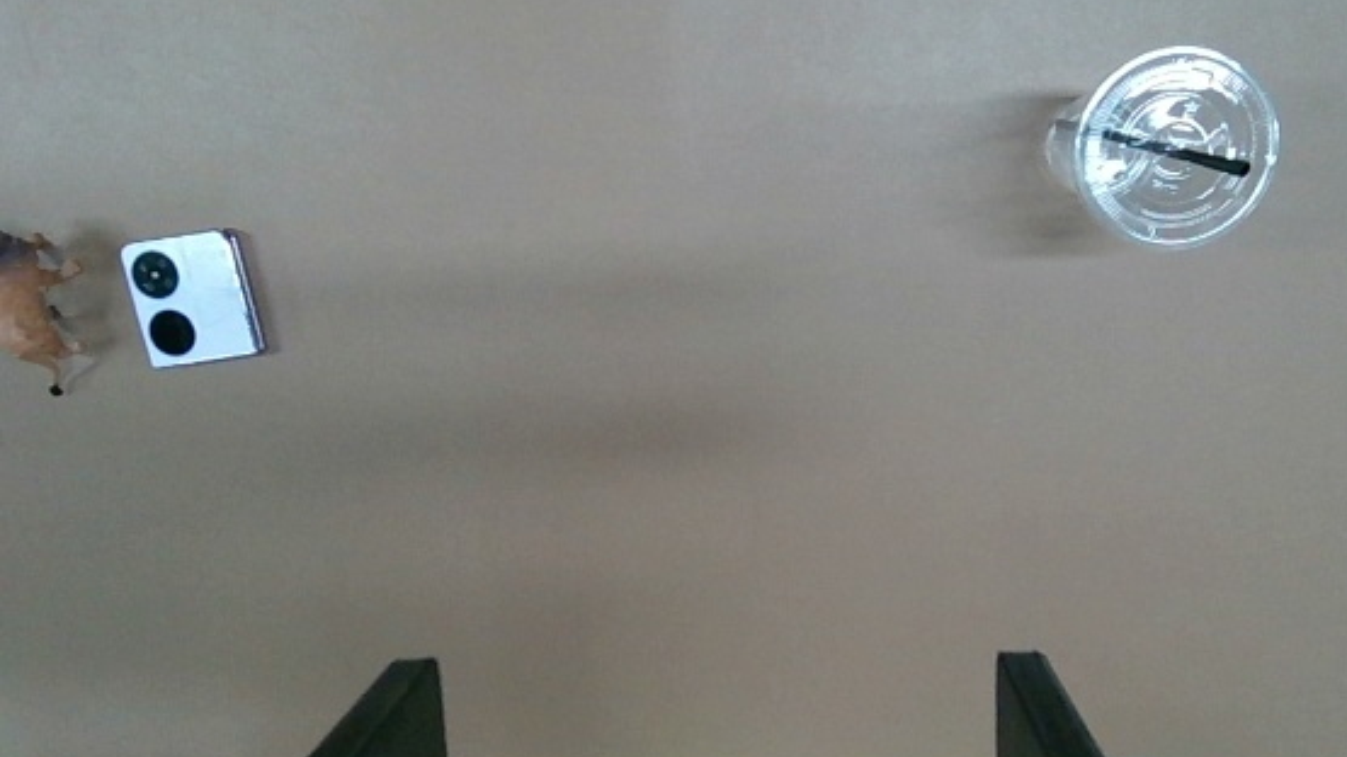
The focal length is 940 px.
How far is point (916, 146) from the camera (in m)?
0.592
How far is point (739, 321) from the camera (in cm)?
62.0
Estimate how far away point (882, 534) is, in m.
0.646
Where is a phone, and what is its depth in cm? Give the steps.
Pixel: (190, 294)
Edge pixels: (176, 237), (208, 359)
Span in pixels = sqrt((208 - 176)^2 + (359 - 237)^2) = 126 px
True span: about 8.3 cm
Distance from the camera = focal length * true span / span in pixels = 940 * 8.3 / 126 = 61.9 cm
